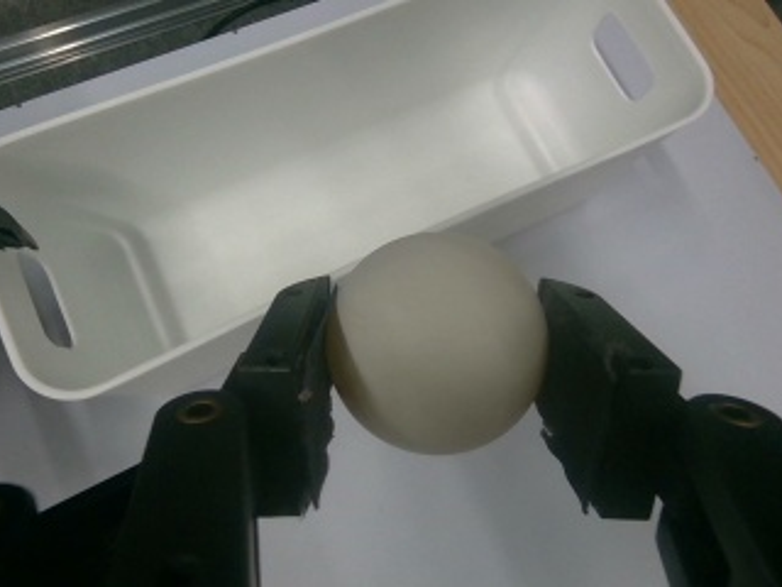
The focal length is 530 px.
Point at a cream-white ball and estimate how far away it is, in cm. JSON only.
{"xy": [436, 324], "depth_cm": 8.9}
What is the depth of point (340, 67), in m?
0.23
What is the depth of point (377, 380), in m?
0.09
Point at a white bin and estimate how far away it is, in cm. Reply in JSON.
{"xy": [218, 189], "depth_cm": 28.1}
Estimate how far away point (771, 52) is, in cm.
35.2
